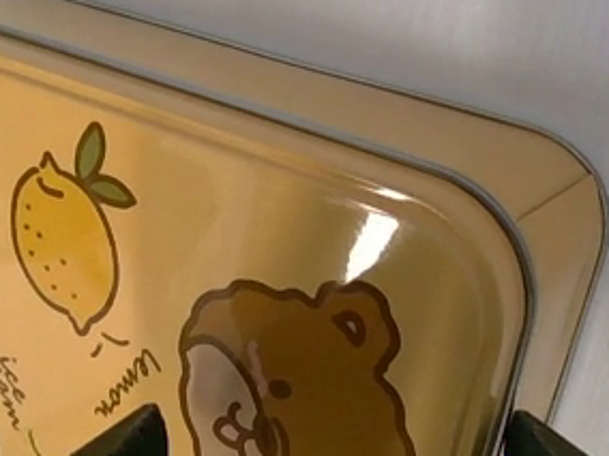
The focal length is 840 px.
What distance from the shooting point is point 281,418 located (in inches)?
5.76

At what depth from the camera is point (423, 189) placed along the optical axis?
0.129m

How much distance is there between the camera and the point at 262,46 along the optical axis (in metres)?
0.205

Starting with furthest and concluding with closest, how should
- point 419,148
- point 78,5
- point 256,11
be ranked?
point 78,5
point 256,11
point 419,148

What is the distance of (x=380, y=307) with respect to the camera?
13.0 cm

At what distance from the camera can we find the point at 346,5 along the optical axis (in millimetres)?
191

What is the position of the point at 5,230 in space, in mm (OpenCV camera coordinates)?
(-61, 1, 176)

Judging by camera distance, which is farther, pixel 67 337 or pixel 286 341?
pixel 67 337

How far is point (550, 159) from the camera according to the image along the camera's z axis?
16.2 cm

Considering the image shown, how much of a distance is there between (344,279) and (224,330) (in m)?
0.028

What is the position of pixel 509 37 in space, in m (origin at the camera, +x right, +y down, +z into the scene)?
(0.041, -0.038, 0.172)

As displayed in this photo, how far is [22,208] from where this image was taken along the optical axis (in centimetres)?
17.1

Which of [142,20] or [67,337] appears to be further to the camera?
[142,20]

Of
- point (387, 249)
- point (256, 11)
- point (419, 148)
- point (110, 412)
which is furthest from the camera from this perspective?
point (256, 11)

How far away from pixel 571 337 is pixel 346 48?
0.264 ft

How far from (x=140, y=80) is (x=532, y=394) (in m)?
0.095

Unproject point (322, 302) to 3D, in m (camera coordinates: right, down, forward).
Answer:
(0.003, 0.012, 0.136)

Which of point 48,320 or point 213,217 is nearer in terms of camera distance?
point 213,217

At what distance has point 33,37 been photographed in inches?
7.24

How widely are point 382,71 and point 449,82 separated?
0.016 metres

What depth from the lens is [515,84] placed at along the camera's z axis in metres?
0.173

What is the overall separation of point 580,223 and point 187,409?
82mm
